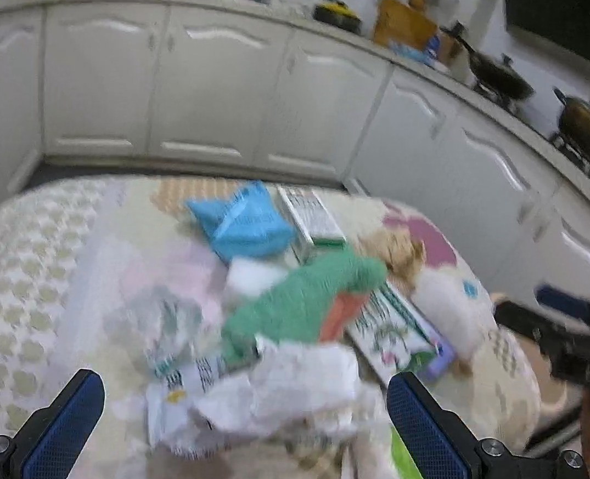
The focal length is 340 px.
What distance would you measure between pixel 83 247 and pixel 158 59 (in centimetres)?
107.0

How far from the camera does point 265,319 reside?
218 millimetres

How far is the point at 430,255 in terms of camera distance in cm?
45.7

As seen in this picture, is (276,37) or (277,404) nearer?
(277,404)

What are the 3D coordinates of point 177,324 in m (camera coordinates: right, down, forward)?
(-0.072, 0.052, 0.194)

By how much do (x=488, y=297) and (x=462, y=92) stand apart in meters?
0.804

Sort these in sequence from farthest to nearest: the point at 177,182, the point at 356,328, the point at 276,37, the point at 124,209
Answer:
the point at 276,37
the point at 177,182
the point at 124,209
the point at 356,328

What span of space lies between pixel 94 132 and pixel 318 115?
3.051ft

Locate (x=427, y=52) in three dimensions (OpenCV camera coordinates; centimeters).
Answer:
(68.5, -93.9, 141.0)

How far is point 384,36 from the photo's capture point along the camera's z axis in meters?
1.347

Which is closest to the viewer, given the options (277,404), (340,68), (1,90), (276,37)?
(277,404)

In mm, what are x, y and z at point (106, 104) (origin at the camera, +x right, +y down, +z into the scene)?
(-697, -548, 1085)

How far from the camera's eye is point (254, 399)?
14.3 centimetres

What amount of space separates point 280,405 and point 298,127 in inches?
54.52

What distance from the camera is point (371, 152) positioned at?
145.2cm

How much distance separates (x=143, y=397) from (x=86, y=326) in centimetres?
7.1

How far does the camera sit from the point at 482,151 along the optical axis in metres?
0.905

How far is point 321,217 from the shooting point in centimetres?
37.0

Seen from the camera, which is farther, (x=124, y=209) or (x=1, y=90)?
(x=1, y=90)

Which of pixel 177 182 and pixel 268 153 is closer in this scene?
pixel 177 182

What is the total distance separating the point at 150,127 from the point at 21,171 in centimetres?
53.4

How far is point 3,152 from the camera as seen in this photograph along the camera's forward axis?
71.9 centimetres

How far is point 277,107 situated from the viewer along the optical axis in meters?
1.317
